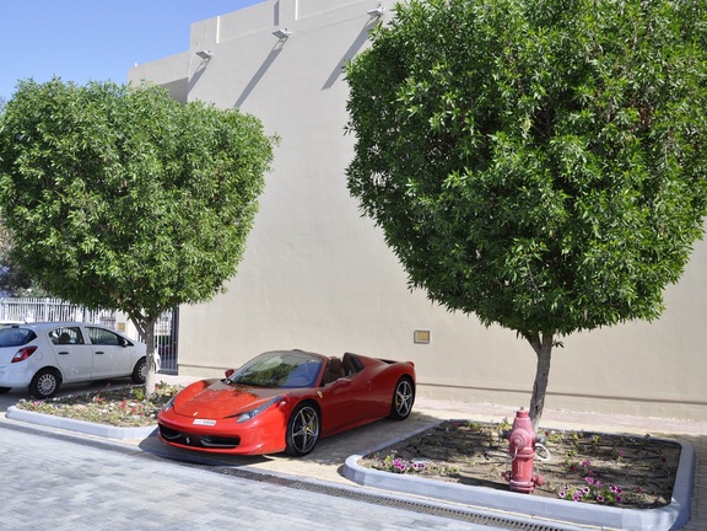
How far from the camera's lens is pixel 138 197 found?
10.1 metres

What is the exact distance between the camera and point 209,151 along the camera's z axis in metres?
10.9

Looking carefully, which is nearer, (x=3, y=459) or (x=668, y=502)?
(x=668, y=502)

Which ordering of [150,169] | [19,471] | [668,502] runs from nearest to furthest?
[668,502] < [19,471] < [150,169]

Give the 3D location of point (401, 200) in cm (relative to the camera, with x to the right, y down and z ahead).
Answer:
(60, -79, 799)

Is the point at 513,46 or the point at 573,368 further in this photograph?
the point at 573,368

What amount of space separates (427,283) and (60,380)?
8820 mm

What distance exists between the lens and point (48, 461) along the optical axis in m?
8.04

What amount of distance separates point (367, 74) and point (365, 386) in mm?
4428

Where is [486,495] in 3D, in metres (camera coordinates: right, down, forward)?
(1.32, 2.29, 6.46)

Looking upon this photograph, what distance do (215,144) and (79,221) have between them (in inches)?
100

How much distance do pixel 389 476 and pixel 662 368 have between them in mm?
6443

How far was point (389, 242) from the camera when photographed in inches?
320

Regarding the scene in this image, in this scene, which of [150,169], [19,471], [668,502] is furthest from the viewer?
[150,169]

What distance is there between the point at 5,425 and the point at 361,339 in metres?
6.84

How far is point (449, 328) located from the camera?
13.0 meters

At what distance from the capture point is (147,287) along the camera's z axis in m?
10.8

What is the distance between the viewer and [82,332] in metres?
13.8

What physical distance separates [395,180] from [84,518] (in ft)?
15.7

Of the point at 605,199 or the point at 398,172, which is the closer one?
the point at 605,199

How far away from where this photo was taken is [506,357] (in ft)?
40.7

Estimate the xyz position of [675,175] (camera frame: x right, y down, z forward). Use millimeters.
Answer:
(3290, -921, 6644)

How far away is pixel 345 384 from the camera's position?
9.19m
